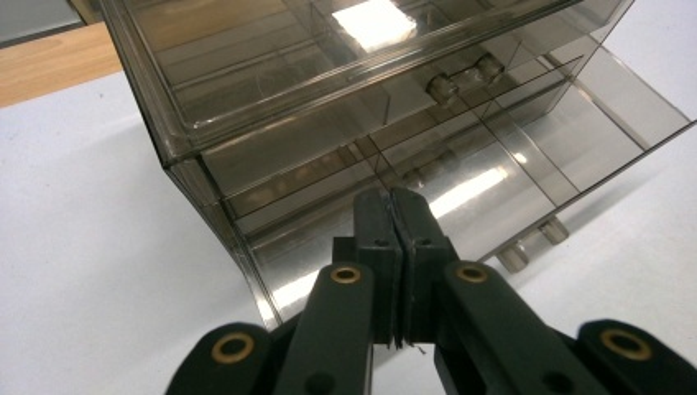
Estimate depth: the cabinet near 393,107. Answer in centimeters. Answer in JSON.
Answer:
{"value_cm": 14.4}
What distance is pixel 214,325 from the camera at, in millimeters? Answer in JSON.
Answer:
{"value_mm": 179}
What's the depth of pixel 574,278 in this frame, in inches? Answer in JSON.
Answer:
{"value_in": 7.8}
